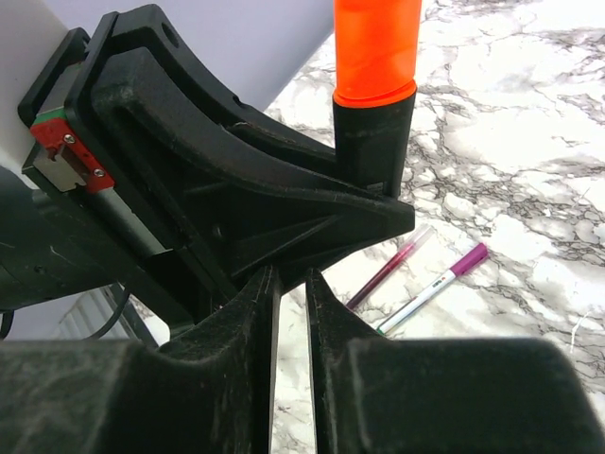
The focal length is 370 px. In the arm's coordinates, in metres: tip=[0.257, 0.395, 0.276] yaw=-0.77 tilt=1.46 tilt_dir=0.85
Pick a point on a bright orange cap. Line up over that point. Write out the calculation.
Bright orange cap: pixel (376, 30)
Where the gripper would land: (290, 278)
Gap right in the picture ≈ 0.059 m
Gap up in the picture ≈ 0.034 m
Picture right, in the arm's axes = (cos(yaw), sin(yaw)) = (cos(-0.77), sin(-0.77)) = (0.718, -0.696)
Picture up, in the arm's axes = (-sin(yaw), cos(yaw)) = (0.696, 0.718)
Move = gap right · picture right + gap up · picture up = 0.059 · (0.718, -0.696) + 0.034 · (0.696, 0.718) = (0.066, -0.017) m
Target = tip + move = (0.257, 0.395) + (0.066, -0.017) = (0.323, 0.378) m
Distance to move = √(0.066² + (-0.017)²) = 0.068 m
Lined up before the move (within 0.02 m)? 0.068 ≥ 0.02, so no
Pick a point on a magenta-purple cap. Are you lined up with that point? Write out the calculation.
Magenta-purple cap: pixel (479, 253)
Where the gripper would land: (290, 278)
Gap right in the picture ≈ 0.084 m
Gap up in the picture ≈ 0.116 m
Picture right, in the arm's axes = (cos(yaw), sin(yaw)) = (cos(-0.77), sin(-0.77)) = (0.718, -0.696)
Picture up, in the arm's axes = (-sin(yaw), cos(yaw)) = (0.696, 0.718)
Move = gap right · picture right + gap up · picture up = 0.084 · (0.718, -0.696) + 0.116 · (0.696, 0.718) = (0.141, 0.025) m
Target = tip + move = (0.257, 0.395) + (0.141, 0.025) = (0.398, 0.420) m
Distance to move = √(0.141² + 0.025²) = 0.143 m
Lined up (within 0.02 m)? 0.143 ≥ 0.02, so no
